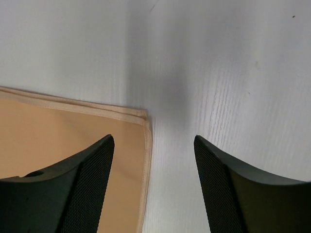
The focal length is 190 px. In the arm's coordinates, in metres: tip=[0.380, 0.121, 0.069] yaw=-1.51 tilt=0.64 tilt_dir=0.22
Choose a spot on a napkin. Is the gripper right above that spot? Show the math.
Napkin: at (58, 131)
Going straight down, the gripper lands at: (160, 119)
Gap right in the image ≈ -0.121 m
Gap up in the image ≈ -0.021 m
Image right, in the arm's axes = (cos(yaw), sin(yaw)) = (cos(-1.51), sin(-1.51)) = (0.061, -0.998)
Image up, in the arm's axes = (-sin(yaw), cos(yaw)) = (0.998, 0.061)
Move = gap right · image right + gap up · image up = -0.121 · (0.061, -0.998) + (-0.021) · (0.998, 0.061) = (-0.028, 0.119) m
New position = tip + move = (0.380, 0.121) + (-0.028, 0.119) = (0.352, 0.240) m
Distance to move = √((-0.028)² + 0.119²) = 0.122 m
Lined up (within 0.02 m)? 0.122 ≥ 0.02, so no
